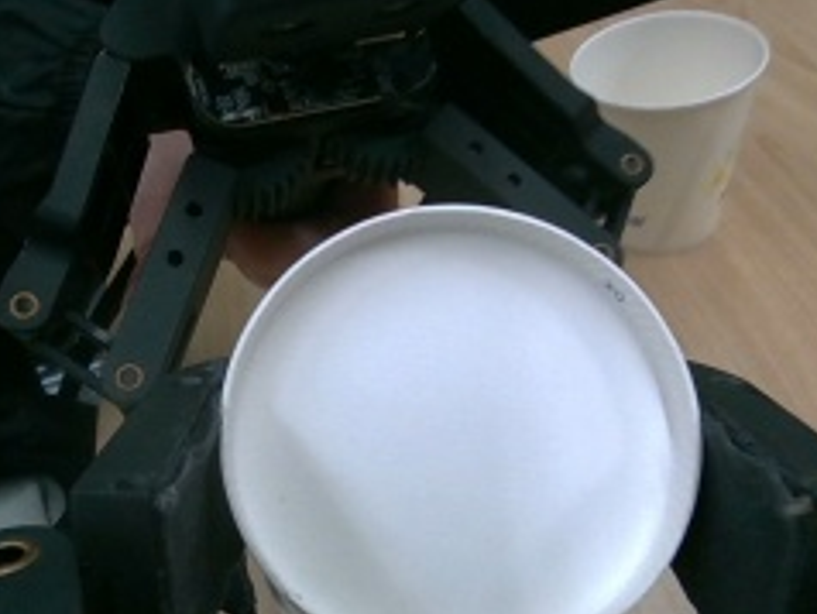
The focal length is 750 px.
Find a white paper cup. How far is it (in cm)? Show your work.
Position in the image: (671, 70)
Edges: (669, 12), (669, 248)
Span in pixels = 248 − 12 = 236 px
Physical span ≈ 9.9 cm
Distance from the camera = focal length × physical span ÷ span in pixels = 750 × 9.9 ÷ 236 = 31.5 cm
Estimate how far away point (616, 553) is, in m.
0.082
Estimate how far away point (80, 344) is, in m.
0.145
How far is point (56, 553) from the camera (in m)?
0.067
